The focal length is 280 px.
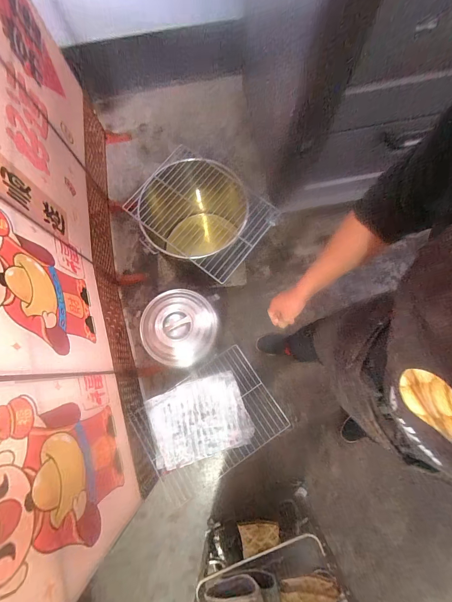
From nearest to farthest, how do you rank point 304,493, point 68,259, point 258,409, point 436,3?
point 436,3 < point 68,259 < point 258,409 < point 304,493

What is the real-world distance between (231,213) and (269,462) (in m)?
1.184

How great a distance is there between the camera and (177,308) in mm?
1122

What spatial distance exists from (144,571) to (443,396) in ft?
5.428

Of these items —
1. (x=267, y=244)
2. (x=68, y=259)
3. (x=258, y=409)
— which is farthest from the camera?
(x=267, y=244)

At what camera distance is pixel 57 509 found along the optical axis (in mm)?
623

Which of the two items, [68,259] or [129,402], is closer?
[68,259]

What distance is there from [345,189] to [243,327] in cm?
87.0

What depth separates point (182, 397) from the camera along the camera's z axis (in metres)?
1.172

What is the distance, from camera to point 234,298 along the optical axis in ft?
5.047

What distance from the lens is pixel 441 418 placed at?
0.953 ft

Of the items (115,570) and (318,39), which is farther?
(115,570)

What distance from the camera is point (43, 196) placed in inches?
38.03

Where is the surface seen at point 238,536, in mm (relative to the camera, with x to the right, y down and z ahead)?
(51, 940, 1106)

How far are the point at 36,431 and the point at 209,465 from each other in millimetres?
911

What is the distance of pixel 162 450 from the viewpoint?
3.599ft

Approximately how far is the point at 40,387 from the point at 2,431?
14.9 centimetres

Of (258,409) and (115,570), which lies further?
(115,570)

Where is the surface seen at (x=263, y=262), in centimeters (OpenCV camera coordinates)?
(21.4, -21.8, 156.9)

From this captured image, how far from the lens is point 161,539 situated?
4.365ft

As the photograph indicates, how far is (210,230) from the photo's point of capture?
120.3 cm

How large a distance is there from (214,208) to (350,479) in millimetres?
1420

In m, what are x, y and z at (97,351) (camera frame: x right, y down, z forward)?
(-0.488, 0.190, 1.053)
